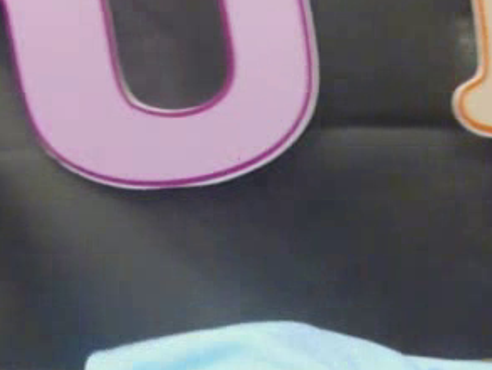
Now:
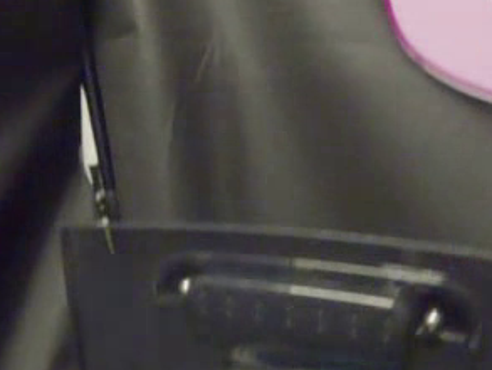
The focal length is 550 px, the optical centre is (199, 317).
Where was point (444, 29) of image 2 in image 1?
[73, 125]
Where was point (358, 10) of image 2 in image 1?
[10, 116]
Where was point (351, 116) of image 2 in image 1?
[11, 220]
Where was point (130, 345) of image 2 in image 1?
out of view
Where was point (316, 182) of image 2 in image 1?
out of view
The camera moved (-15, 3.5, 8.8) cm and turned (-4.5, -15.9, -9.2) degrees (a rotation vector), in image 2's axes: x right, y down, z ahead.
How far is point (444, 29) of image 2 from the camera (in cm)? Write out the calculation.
In image 1: (73, 125)
Lens distortion: too large to triangulate
Estimated depth: about 36.0 cm
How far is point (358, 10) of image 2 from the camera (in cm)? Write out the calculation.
In image 1: (10, 116)
Lens distortion: too large to triangulate
Estimated depth: about 38.8 cm
